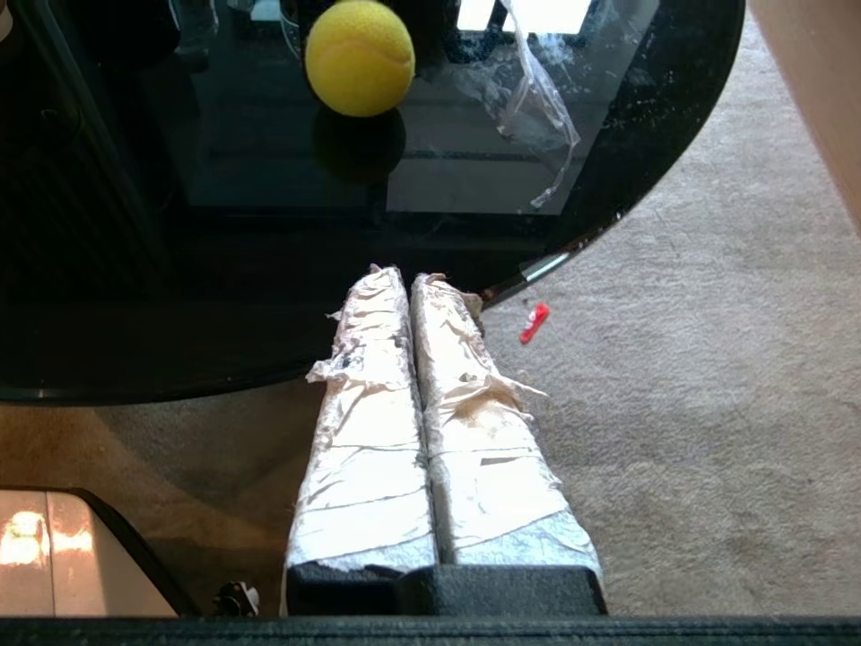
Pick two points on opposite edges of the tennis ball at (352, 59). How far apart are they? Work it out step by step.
True size ~ 6.5 cm
Opposite edges: (304, 59), (415, 59)
Apparent size = 415 - 304 = 111 px
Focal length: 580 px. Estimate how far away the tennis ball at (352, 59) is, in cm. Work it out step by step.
Distance = focal length * true size / apparent size = 580 * 6.5 / 111 = 34.0 cm
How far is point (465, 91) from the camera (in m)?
0.382
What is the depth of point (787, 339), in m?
0.778
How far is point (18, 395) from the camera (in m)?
0.281
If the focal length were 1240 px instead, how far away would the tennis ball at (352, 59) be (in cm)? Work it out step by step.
Distance = focal length * true size / apparent size = 1240 * 6.5 / 111 = 72.6 cm
